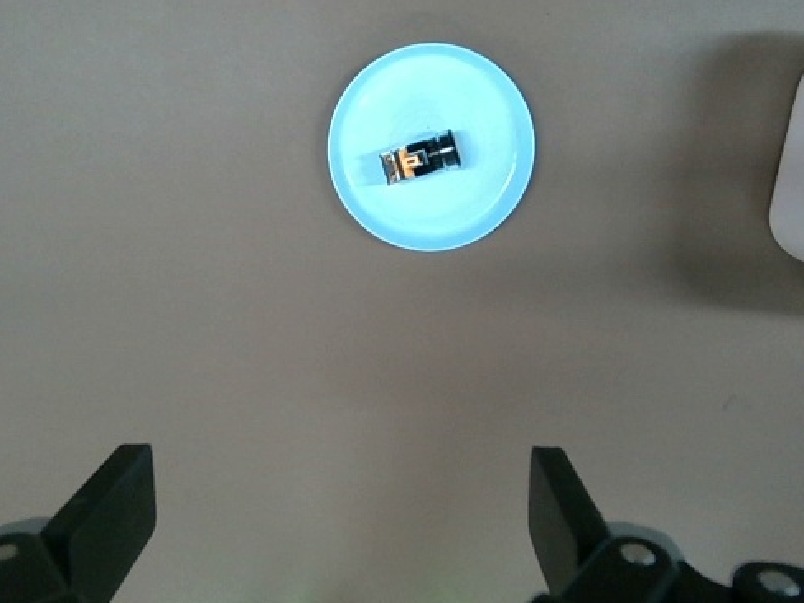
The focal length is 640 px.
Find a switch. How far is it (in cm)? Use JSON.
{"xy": [422, 160], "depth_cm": 55.6}
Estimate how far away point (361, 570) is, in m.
0.690
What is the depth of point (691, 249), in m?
0.607
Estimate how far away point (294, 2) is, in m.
0.570
